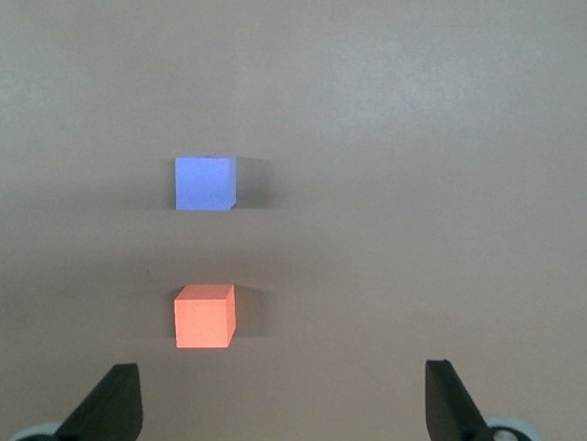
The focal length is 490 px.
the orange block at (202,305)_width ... 0.072 metres
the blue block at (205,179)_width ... 0.066 metres
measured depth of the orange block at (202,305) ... 0.573 metres
